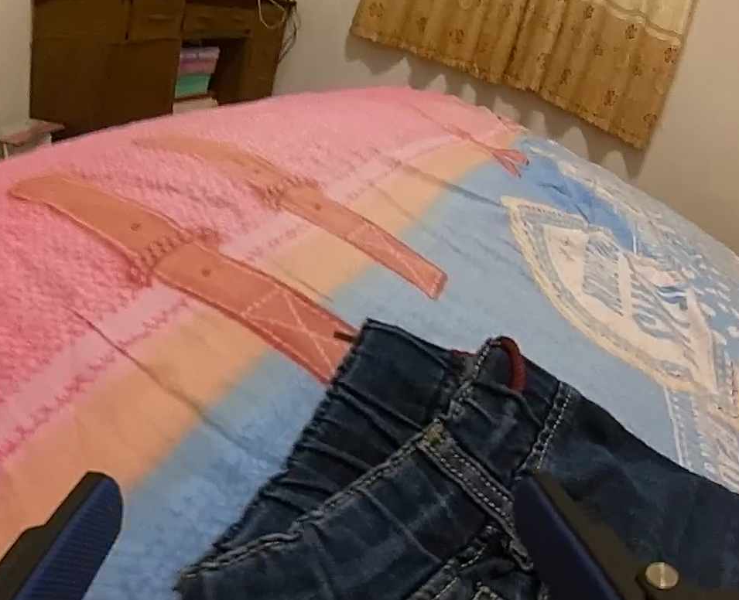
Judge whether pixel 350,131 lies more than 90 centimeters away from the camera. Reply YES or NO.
NO.
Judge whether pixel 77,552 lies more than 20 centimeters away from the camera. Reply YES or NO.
NO.
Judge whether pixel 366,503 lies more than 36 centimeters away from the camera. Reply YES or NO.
NO.
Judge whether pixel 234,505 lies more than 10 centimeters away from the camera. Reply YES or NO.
YES.
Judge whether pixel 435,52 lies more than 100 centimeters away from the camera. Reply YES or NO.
YES.
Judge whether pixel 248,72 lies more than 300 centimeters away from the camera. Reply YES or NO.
NO.
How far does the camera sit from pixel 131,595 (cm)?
12.3
